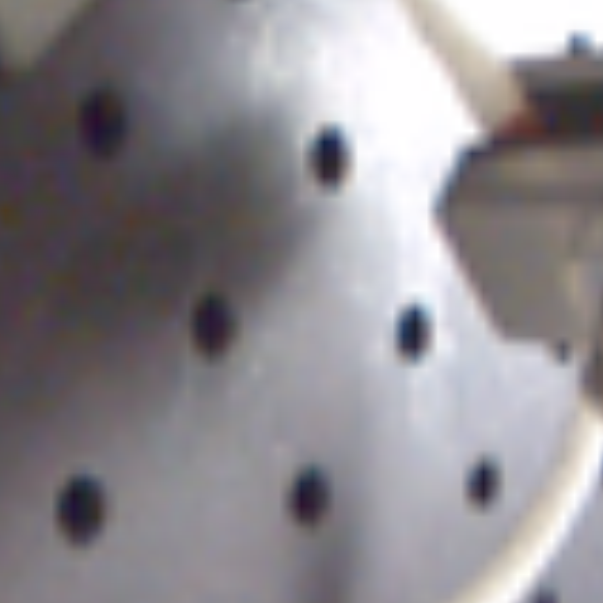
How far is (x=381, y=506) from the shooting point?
0.171 meters

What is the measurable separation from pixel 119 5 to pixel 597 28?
9.1 cm

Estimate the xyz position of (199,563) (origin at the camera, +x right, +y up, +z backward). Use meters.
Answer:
(-0.013, -0.025, -0.152)

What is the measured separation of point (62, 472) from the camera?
139mm

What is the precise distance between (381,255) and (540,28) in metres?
0.043

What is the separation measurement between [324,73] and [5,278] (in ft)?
0.163

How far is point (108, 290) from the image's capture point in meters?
0.141

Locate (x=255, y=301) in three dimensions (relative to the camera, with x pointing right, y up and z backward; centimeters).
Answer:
(-0.6, 0.0, -15.5)

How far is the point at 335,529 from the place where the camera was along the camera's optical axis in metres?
0.166

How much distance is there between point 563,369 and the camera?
19.4 centimetres

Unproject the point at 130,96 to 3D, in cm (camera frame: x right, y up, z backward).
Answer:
(-2.0, 1.8, -14.1)

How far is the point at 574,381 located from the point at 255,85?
0.074 meters

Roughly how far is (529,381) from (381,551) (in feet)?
0.115

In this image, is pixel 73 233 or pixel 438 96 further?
pixel 438 96

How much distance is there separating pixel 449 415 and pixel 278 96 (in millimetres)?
47

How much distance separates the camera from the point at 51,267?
0.136 m

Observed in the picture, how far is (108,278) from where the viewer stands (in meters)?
0.141

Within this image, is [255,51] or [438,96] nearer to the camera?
[255,51]

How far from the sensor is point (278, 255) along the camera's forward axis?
0.157 meters

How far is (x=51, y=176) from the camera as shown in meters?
0.135
